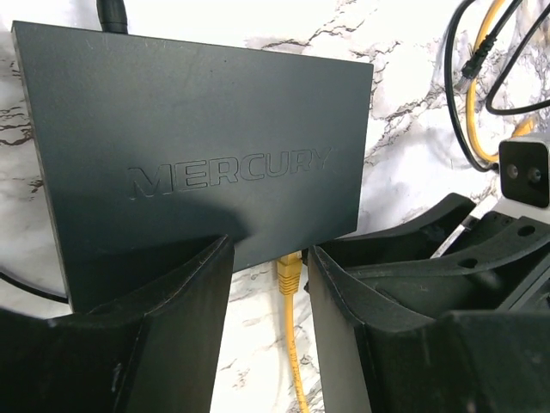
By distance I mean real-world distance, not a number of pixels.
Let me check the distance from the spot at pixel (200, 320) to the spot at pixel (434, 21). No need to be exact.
about 27 cm
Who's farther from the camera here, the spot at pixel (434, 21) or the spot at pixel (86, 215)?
the spot at pixel (434, 21)
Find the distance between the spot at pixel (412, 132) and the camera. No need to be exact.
about 27 cm
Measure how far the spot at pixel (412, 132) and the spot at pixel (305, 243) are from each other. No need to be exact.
about 15 cm
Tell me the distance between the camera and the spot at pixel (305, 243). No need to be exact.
about 19 cm
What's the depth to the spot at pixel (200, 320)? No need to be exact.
about 11 cm
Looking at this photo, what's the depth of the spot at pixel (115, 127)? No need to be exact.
about 11 cm
